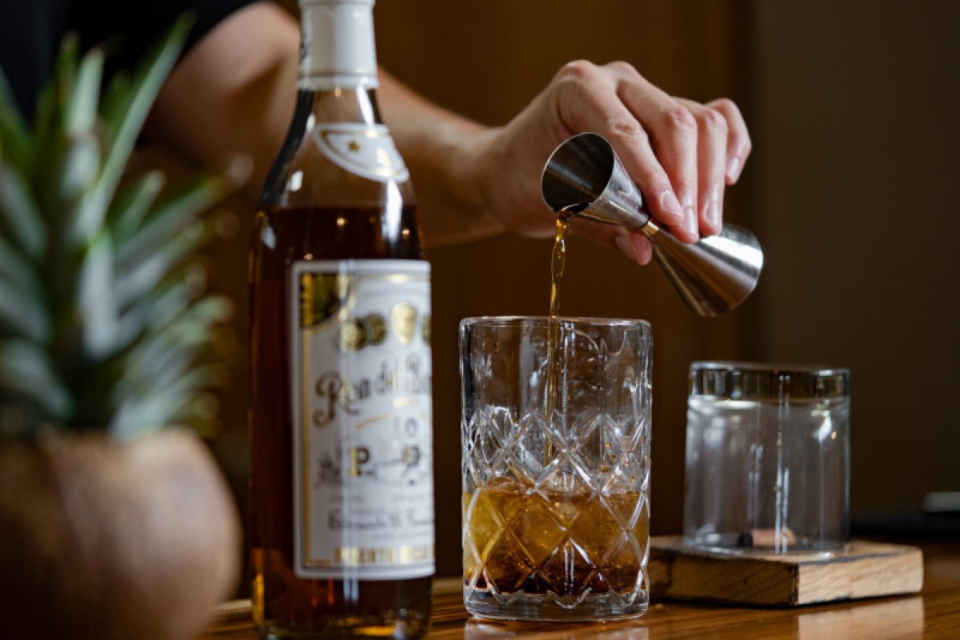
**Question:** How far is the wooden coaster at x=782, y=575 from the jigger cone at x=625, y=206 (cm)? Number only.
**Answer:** 19.5

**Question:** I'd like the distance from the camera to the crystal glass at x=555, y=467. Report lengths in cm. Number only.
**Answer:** 91.7

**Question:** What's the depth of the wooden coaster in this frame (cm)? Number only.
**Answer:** 97.6

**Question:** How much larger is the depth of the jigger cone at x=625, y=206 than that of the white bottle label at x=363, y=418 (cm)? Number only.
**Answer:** 17.0

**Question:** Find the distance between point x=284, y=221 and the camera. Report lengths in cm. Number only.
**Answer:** 82.8

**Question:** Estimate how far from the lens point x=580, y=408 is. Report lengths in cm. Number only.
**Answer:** 91.8

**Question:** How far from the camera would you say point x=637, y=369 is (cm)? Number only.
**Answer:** 93.4

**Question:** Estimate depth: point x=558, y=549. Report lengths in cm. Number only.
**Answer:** 91.1

